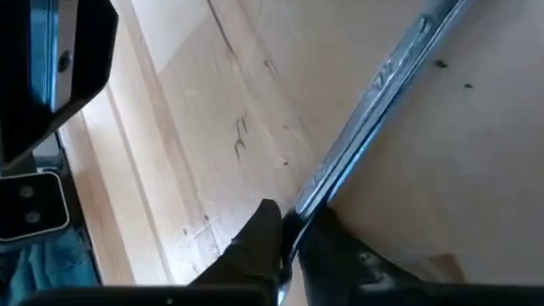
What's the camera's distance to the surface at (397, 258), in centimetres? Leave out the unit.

8.4

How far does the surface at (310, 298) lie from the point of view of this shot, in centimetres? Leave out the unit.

8.8

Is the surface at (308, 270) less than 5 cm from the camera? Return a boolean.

false

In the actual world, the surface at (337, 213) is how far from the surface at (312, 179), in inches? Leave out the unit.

0.5

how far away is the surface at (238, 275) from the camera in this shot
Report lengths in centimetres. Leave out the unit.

6.1

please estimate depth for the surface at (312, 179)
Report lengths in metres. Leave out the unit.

0.100

